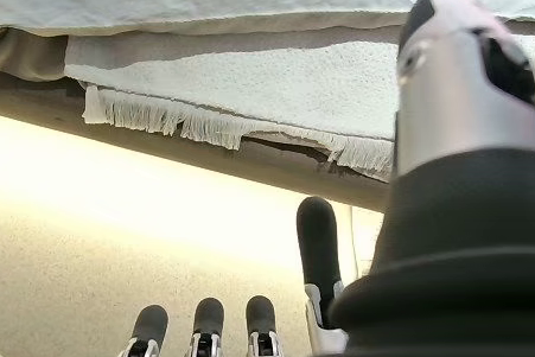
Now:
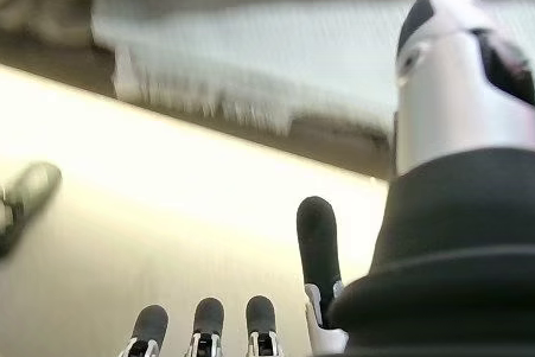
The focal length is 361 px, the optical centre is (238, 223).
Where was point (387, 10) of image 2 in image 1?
[313, 50]
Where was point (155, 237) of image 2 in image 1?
[127, 261]
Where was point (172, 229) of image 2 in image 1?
[143, 253]
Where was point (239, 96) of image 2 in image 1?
[195, 123]
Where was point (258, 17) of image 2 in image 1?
[207, 58]
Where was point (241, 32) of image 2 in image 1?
[193, 70]
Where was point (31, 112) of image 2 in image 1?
[9, 152]
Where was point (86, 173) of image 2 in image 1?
[60, 205]
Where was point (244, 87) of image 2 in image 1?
[200, 115]
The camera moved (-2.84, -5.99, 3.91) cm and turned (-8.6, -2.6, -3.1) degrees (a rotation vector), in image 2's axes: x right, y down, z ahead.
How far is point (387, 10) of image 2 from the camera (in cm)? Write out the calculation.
In image 1: (313, 50)
Lens distortion: small
With the camera's turn undone = (313, 50) rotated by (8.6, 2.6, 3.1) degrees = (350, -20)
Disparity in x = 350 − 387 = -37 px
Pixels from centre = 350 − 238 = 112 px
Depth = (focal length × move right − pixels from centre × move ahead) ÷ disparity = (361 × (-2.84) − 112 × 3.91) ÷ (-37) = (-1025.24 − 437.92) ÷ (-37) = -1463.16 ÷ (-37) = 39.5 cm
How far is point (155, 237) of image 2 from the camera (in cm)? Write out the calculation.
In image 1: (127, 261)
Lens distortion: small
With the camera's turn undone = (127, 261) rotated by (8.6, 2.6, 3.1) degrees = (145, 201)
Disparity in y = 201 − 237 = -36 px
Pixels from centre = 201 − 223 = -22 px
Depth = (focal length × move down − pixels from centre × move ahead) ÷ disparity = (361 × (-5.99) − (-22) × 3.91) ÷ (-36) = (-2162.39 − (-86.02)) ÷ (-36) = -2076.37 ÷ (-36) = 57.7 cm
